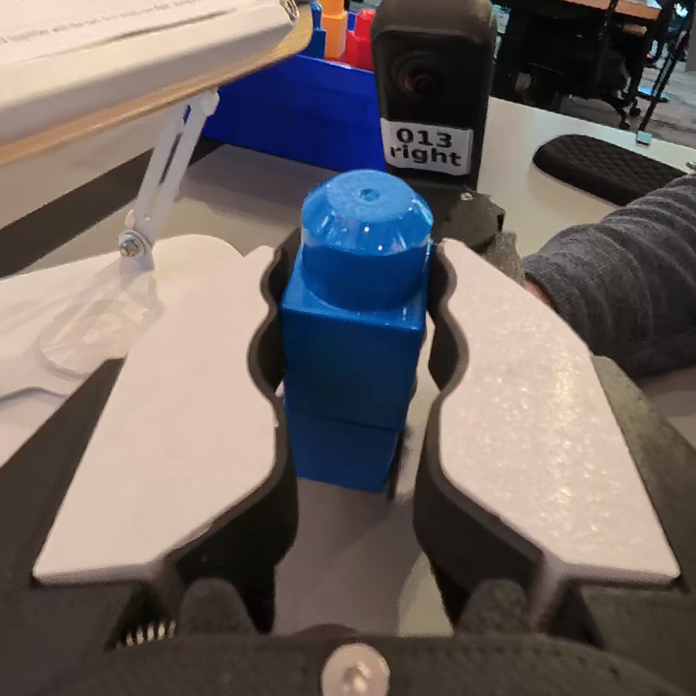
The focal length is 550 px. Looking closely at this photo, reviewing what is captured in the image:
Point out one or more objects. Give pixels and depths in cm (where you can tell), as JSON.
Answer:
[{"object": "blue tower", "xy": [349, 359], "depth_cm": 12.3}, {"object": "blue bin", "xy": [300, 111], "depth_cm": 48.8}, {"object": "round stud", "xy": [365, 231], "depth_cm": 10.6}, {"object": "orange block", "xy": [332, 22]}]

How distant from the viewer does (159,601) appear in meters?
0.07

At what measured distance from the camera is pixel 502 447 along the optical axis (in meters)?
0.08

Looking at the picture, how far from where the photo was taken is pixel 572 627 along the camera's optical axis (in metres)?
0.06

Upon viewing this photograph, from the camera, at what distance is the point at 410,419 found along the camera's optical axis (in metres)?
0.31

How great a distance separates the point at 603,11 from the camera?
152.1cm

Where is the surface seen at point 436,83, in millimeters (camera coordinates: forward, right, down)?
(199, 34, -101)

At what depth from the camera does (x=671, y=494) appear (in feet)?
0.23

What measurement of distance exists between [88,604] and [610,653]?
0.05 meters

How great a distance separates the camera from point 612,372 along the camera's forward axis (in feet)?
0.29

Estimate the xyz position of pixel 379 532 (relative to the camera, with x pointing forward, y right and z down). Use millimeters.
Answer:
(263, 15, 83)

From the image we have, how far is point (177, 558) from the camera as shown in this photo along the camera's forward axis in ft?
0.22
